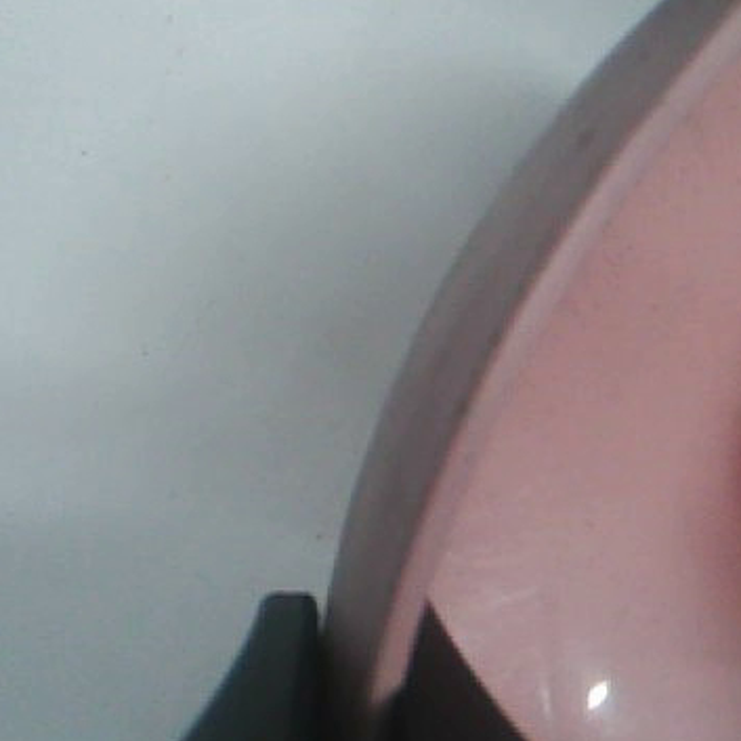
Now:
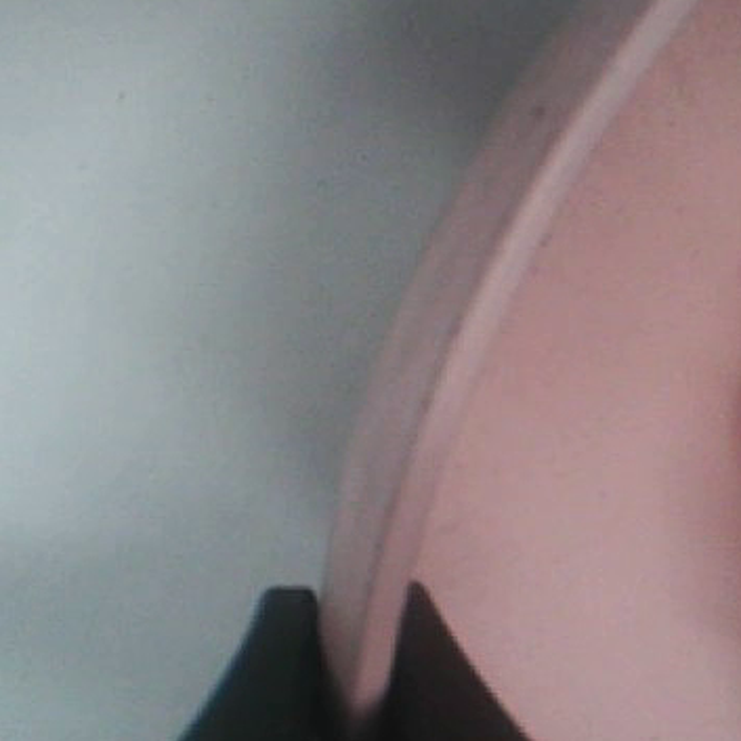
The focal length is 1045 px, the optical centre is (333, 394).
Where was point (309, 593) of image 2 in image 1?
on the gripper
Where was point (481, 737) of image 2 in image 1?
on the gripper
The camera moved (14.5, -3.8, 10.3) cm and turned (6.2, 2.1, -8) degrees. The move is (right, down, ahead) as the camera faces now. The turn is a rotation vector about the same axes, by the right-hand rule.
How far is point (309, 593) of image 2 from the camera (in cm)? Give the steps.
In image 1: it moves with the camera, so can't triangulate
Depth ≈ 11.7 cm
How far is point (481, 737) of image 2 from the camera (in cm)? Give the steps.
In image 1: it moves with the camera, so can't triangulate
Depth ≈ 8.6 cm
